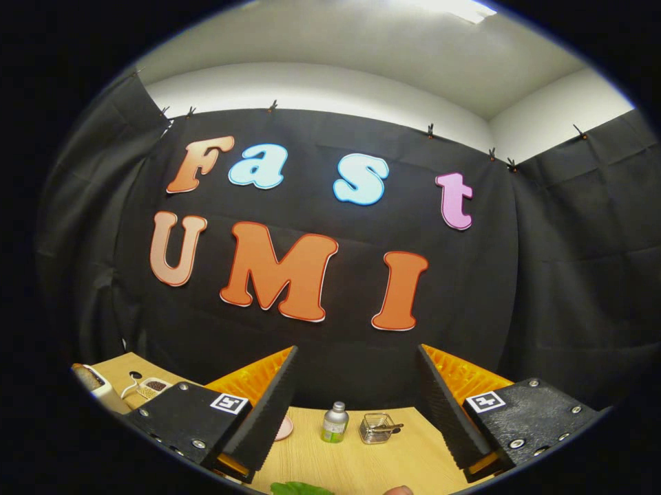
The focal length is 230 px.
Input: Tell me the distance from the camera to the small metal bottle at pixel (x=334, y=422). I need it in cm. A rough figure will do.
Output: About 37 cm
Input: Tell me the distance from the camera to the spot at pixel (x=509, y=275). I need it in cm. A rough figure will do.
Output: About 71 cm
Input: Tell me the distance from the camera to the spot at pixel (x=319, y=250). I need it in cm. A rough figure will do.
Output: About 73 cm
Input: Tell me the distance from the camera to the spot at pixel (x=524, y=196). I need it in cm. A rough figure will do.
Output: About 80 cm
